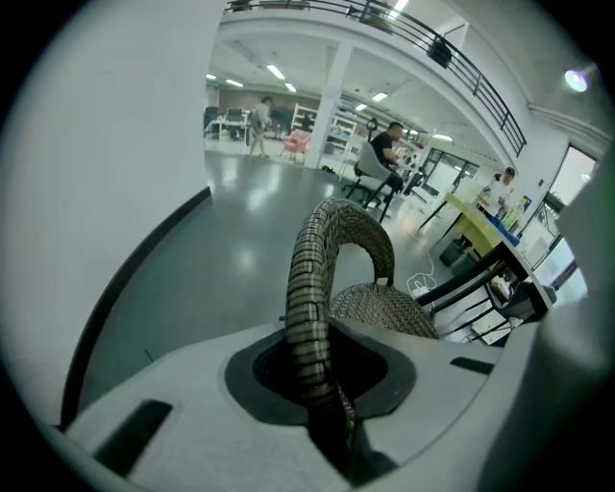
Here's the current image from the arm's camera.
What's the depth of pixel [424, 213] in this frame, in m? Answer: approx. 2.887 m
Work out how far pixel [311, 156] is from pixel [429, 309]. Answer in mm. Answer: approx. 2853 mm
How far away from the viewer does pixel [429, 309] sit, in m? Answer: approx. 0.938 m
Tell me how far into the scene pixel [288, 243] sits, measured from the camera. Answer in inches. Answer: approx. 42.1 in
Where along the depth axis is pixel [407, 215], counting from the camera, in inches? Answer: approx. 91.7 in
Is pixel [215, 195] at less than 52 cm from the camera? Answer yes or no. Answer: no
